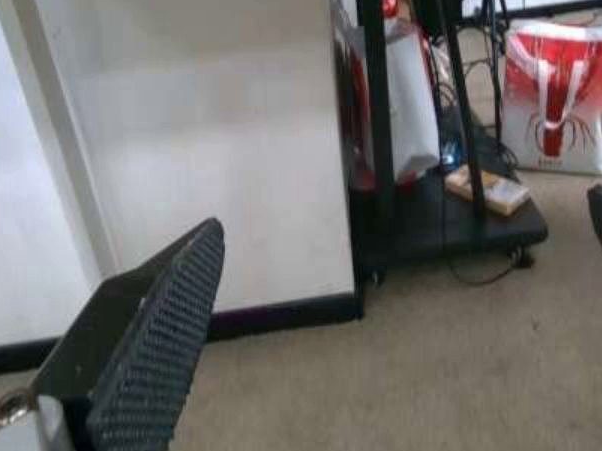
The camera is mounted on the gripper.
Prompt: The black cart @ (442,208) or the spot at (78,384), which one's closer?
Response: The closer one is the spot at (78,384).

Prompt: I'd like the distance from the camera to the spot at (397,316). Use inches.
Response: 39.1 in from the camera.

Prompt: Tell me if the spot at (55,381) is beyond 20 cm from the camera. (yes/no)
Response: no

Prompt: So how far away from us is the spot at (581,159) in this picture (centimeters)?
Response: About 126.7 cm.

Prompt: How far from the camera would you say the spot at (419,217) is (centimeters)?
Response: Somewhere near 109.9 cm.

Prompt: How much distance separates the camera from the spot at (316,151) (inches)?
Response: 35.0 in or so.

